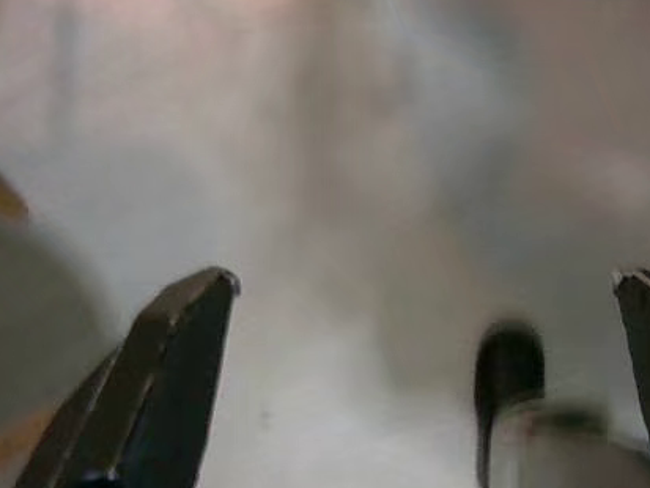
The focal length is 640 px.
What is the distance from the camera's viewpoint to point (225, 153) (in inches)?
25.36

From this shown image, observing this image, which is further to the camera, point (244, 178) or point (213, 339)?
point (244, 178)

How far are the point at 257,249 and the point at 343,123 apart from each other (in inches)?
5.91

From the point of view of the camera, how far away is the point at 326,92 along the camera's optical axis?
621mm

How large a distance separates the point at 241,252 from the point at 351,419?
0.197 meters

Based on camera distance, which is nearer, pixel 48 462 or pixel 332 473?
pixel 48 462

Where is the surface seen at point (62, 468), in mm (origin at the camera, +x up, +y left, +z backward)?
(-23, 27, -69)

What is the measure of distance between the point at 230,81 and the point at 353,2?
14.3 cm

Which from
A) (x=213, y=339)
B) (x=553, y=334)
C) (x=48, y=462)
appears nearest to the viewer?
(x=48, y=462)

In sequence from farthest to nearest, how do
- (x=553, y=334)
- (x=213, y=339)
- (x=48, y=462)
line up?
1. (x=553, y=334)
2. (x=213, y=339)
3. (x=48, y=462)

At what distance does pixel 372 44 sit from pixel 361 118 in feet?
0.238

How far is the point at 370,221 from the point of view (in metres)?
0.616

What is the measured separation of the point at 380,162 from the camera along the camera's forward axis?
612 millimetres

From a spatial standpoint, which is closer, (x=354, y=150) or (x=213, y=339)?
(x=213, y=339)

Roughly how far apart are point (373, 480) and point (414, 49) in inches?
16.63

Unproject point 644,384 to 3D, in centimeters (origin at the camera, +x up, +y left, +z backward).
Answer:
(-2.3, -5.1, -10.0)

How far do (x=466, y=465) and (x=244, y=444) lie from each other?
22.2cm

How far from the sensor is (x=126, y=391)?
0.255 ft

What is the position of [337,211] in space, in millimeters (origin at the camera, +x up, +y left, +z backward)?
(32, -13, -622)

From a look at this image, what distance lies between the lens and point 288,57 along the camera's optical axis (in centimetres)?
62.8

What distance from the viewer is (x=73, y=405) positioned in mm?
77

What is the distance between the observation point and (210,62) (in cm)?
64.5

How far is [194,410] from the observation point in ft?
0.298
